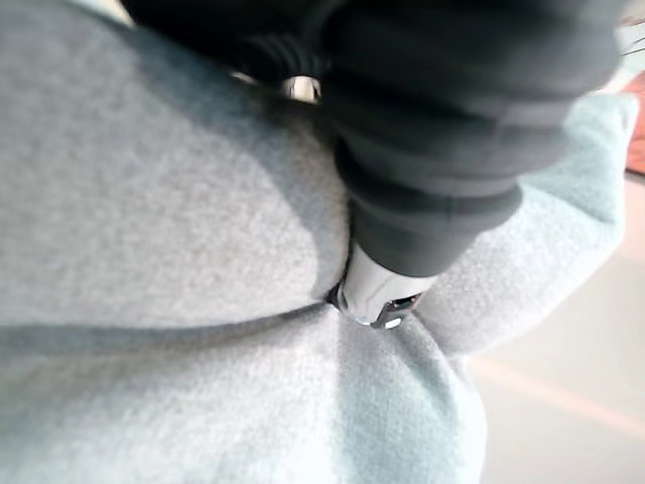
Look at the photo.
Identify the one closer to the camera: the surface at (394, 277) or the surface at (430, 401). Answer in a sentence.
The surface at (394, 277) is closer.
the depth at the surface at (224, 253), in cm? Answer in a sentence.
The surface at (224, 253) sits about 7.4 cm away.
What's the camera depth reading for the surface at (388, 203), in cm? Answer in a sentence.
The depth is 6.2 cm.
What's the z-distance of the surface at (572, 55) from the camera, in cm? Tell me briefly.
About 4.4 cm.
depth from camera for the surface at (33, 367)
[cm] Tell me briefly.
Somewhere near 7.2 cm.
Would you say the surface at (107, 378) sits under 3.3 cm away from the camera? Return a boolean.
false
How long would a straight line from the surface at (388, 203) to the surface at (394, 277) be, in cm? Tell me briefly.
~2.4 cm
